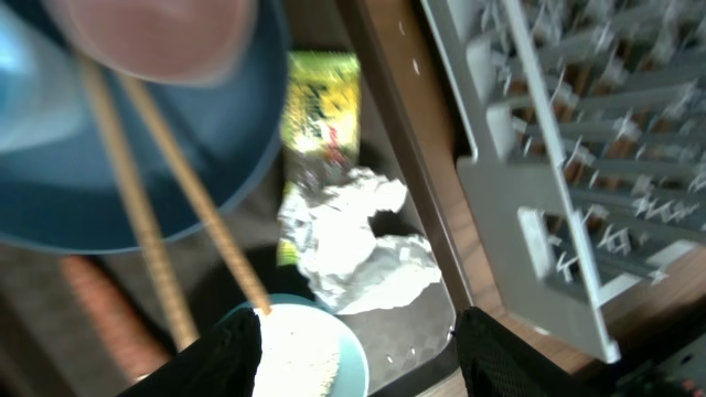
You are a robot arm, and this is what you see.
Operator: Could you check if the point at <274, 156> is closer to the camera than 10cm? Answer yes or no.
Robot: No
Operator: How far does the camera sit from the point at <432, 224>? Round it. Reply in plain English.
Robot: The distance between the lens and the point at <432, 224> is 28cm.
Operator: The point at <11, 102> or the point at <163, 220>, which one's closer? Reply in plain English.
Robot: Depth-wise, of the point at <163, 220> and the point at <11, 102>, the nearer is the point at <11, 102>.
